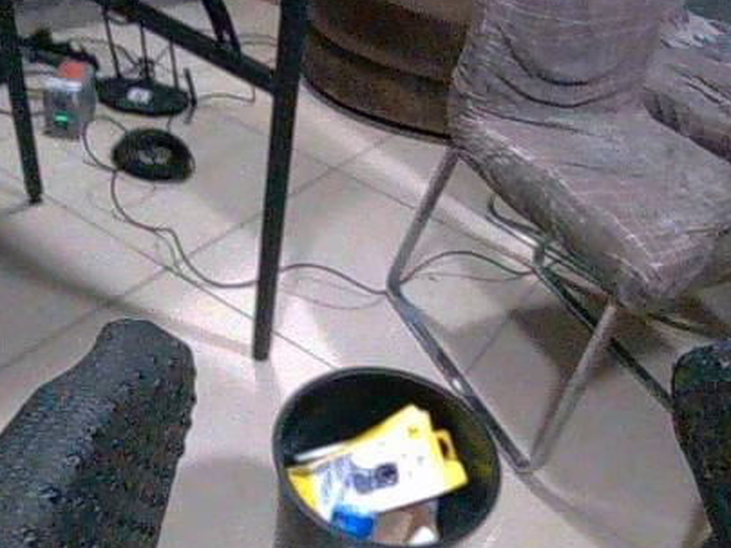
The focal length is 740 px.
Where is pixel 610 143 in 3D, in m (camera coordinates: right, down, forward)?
(0.364, -0.192, 1.076)

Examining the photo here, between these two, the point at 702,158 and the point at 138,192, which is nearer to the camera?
the point at 702,158

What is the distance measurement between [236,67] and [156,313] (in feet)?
1.568

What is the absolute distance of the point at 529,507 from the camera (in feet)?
3.427

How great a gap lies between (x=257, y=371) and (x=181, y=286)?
23.1 cm

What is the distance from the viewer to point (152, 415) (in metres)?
0.087

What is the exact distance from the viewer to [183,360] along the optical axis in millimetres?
99

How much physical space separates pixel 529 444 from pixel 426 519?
372mm

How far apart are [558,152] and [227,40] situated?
1.524 ft

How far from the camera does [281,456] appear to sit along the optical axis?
2.461 ft

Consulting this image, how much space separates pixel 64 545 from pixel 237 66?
893 millimetres

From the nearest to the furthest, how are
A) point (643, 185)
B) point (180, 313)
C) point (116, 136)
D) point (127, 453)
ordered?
1. point (127, 453)
2. point (643, 185)
3. point (180, 313)
4. point (116, 136)

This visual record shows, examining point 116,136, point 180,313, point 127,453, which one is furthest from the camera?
point 116,136

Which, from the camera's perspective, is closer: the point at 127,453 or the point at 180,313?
the point at 127,453

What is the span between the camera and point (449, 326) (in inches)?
52.33

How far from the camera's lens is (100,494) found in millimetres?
72

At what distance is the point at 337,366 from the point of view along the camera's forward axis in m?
1.197

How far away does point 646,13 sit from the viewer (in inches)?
45.17

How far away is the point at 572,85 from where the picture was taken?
113.3 cm

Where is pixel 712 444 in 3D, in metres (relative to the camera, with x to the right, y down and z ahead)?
(0.044, 0.021, 0.090)

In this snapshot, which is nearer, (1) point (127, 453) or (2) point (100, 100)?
(1) point (127, 453)

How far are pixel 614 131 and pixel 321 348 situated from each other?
58.0 centimetres

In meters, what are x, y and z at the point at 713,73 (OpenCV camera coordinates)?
(0.680, -0.391, 1.414)
